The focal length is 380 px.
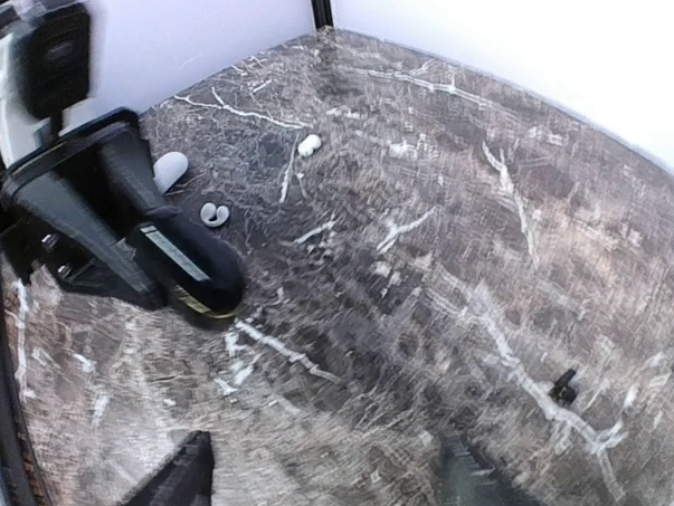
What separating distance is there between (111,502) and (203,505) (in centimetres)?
20.5

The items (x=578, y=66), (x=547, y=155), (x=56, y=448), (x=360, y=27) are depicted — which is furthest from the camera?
(x=360, y=27)

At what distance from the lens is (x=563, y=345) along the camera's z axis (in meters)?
0.243

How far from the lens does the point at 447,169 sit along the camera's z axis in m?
0.372

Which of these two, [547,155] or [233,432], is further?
[547,155]

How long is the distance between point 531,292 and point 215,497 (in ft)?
0.895

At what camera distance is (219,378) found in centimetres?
25.8

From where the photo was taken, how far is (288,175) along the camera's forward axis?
390mm

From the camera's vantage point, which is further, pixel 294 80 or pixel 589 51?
pixel 294 80

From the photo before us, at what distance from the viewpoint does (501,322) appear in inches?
10.36

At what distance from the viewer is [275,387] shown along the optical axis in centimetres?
25.1

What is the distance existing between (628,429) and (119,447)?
368 millimetres

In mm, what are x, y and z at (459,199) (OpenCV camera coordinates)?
(115, -50, 344)

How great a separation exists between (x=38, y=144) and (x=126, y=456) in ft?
0.709

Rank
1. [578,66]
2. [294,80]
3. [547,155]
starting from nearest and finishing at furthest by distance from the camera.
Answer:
1. [547,155]
2. [578,66]
3. [294,80]

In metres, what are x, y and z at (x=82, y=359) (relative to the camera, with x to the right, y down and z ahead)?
(-0.222, 0.092, 0.275)

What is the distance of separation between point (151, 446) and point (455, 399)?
0.214 meters

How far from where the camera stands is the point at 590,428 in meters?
0.203

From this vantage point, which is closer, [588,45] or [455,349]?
[455,349]

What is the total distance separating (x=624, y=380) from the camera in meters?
0.218

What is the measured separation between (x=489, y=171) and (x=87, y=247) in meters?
0.355

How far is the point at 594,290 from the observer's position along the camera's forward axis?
267 millimetres

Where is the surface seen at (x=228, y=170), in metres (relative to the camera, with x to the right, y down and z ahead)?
(-0.120, -0.092, 0.408)
